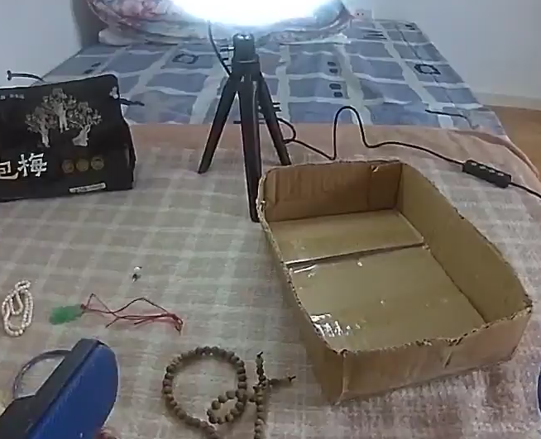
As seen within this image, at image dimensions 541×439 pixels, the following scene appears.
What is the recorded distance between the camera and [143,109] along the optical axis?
34.36 inches

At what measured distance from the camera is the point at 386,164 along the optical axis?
1.779ft

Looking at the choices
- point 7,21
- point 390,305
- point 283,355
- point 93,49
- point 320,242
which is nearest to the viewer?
point 283,355

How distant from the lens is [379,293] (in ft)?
1.471

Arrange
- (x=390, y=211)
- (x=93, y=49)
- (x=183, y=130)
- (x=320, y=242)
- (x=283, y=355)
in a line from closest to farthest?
(x=283, y=355) → (x=320, y=242) → (x=390, y=211) → (x=183, y=130) → (x=93, y=49)

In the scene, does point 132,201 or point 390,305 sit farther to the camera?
point 132,201

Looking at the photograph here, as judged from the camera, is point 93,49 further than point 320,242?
Yes

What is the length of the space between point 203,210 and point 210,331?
193 millimetres

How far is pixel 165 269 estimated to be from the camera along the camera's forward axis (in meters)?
0.491

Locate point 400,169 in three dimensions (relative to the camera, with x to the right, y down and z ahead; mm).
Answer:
(143, -55, 547)

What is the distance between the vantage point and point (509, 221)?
54.7 centimetres

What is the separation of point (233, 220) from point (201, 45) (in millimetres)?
876

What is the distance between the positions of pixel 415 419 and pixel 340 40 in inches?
46.76

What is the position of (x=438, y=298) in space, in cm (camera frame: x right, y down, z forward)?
(15.1, 7.3, 44.1)

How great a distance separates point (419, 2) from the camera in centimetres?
165.6

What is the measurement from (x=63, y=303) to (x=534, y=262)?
47.1 centimetres

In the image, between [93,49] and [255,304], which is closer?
[255,304]

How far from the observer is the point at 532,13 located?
1.614 metres

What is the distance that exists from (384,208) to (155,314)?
281 mm

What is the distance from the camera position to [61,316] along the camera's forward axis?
0.430 meters

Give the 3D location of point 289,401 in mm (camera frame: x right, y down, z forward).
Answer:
(12, 133, 357)

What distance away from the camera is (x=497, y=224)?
54.4 centimetres

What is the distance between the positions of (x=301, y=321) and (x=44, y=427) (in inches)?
11.99
